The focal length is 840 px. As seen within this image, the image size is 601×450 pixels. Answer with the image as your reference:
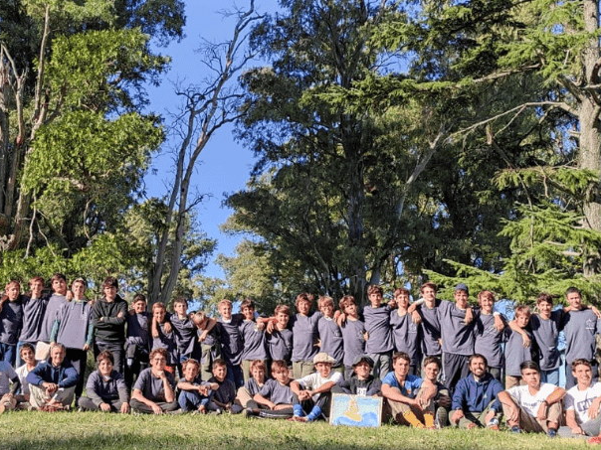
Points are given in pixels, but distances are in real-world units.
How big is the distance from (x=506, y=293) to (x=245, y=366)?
273 inches

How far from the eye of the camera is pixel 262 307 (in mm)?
28985

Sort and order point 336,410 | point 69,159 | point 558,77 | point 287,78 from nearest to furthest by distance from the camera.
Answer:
point 336,410, point 558,77, point 69,159, point 287,78

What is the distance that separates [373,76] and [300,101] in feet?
18.1

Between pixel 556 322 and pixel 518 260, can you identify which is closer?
pixel 556 322

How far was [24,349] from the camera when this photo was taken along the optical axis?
398 inches

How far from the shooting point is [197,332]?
11059 mm

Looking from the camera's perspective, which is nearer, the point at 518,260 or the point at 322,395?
the point at 322,395

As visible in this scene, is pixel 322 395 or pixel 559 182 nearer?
pixel 322 395

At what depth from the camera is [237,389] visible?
35.6 ft

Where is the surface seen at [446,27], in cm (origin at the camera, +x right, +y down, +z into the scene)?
(318, -434, 1862)

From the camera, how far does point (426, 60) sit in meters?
26.8

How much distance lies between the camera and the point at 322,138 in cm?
2785

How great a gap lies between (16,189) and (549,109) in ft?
45.5

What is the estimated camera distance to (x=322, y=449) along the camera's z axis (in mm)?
6872

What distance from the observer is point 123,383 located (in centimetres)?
995

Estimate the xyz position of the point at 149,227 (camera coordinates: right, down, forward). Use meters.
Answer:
(-4.43, 0.09, 24.29)

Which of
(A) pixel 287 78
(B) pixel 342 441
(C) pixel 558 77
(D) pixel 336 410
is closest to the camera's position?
(B) pixel 342 441

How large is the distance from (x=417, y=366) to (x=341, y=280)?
1693 cm

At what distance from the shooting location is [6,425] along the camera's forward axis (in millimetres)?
7900

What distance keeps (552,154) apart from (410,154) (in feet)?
14.5

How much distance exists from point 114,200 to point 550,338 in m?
12.6

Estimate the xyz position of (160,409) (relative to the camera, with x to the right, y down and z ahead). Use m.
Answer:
(-1.67, 2.21, 9.86)
